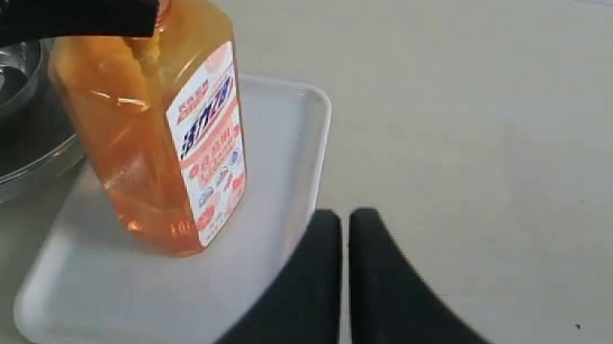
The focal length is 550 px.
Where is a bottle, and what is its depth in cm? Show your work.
Pixel: (151, 111)
Endpoints: (49, 67), (235, 51)
Apparent size = sqrt((235 - 49)^2 + (67 - 51)^2) = 187 px
Physical size: about 10.1 cm
Depth = focal length * physical size / apparent size = 550 * 10.1 / 187 = 29.7 cm
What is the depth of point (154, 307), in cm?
41.1
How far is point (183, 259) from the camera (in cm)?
43.6
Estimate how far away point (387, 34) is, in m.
0.62
